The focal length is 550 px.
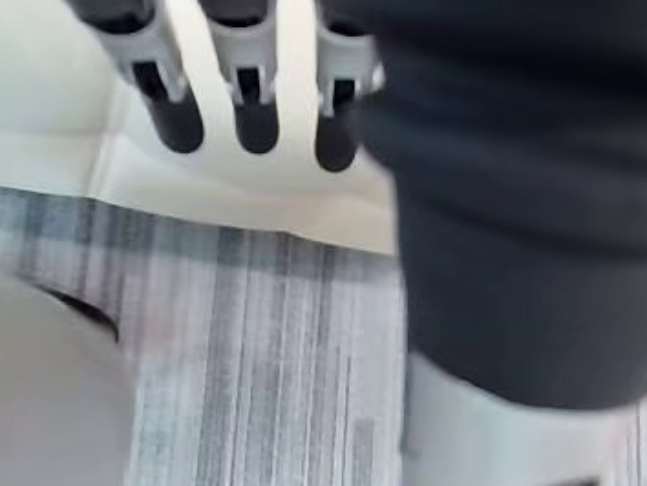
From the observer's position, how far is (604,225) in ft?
0.378

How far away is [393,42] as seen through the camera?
11.6 centimetres

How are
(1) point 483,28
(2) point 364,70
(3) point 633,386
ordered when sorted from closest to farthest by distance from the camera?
(1) point 483,28
(3) point 633,386
(2) point 364,70

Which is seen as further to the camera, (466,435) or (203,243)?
(203,243)

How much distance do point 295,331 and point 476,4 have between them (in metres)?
0.545

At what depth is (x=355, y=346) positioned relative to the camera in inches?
25.73

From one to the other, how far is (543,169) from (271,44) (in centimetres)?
11.4

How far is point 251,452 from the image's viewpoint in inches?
22.90

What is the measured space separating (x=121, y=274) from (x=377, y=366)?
12.33 inches

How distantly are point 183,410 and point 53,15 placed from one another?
16.46 inches

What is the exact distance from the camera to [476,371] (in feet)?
0.502

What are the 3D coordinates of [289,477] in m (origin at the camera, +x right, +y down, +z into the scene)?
(-0.038, 0.262, 0.595)

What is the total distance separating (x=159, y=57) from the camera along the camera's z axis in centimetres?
18.6

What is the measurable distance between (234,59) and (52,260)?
1.378ft

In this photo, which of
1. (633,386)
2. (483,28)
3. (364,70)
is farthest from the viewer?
(364,70)

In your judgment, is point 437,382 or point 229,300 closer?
point 437,382

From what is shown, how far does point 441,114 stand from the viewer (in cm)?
11.8

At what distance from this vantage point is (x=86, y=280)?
54.1cm

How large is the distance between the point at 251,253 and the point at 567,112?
0.525 meters

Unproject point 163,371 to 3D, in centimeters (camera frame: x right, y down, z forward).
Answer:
(-16.4, 13.3, 55.6)

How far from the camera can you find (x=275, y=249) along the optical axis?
0.630m

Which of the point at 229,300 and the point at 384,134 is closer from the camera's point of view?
the point at 384,134

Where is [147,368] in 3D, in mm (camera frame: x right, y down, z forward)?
(-179, 128, 549)
